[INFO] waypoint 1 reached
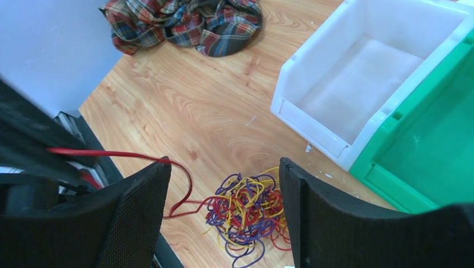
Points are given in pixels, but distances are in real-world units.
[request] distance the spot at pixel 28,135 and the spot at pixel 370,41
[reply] approximately 373 mm
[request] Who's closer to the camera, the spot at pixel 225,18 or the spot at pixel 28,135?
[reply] the spot at pixel 28,135
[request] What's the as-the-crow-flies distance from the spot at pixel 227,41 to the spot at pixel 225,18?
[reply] approximately 47 mm
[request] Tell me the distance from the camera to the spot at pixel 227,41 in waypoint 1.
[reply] approximately 411 mm
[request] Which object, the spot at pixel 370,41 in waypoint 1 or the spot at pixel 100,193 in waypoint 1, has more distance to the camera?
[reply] the spot at pixel 370,41 in waypoint 1
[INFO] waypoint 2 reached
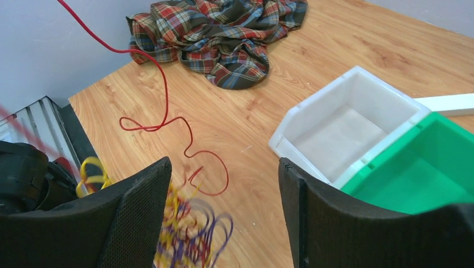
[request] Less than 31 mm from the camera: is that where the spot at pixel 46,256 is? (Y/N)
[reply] N
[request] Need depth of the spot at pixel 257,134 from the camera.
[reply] approximately 423 mm
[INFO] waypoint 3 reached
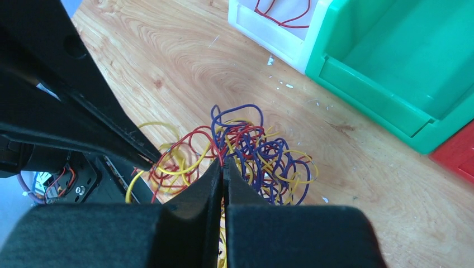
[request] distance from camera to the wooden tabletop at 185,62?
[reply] approximately 346 mm
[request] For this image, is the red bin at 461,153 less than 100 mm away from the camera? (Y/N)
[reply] N
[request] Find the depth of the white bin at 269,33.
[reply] approximately 249 mm
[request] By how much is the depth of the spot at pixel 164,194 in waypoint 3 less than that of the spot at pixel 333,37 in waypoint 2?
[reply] 229 mm
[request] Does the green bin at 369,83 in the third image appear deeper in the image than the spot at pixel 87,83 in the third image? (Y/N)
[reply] Y
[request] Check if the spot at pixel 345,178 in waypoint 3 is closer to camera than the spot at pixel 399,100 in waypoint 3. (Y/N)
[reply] N
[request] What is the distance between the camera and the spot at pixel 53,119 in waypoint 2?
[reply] approximately 519 mm
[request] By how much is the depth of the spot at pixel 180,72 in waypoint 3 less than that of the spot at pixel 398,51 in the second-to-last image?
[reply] 137 mm
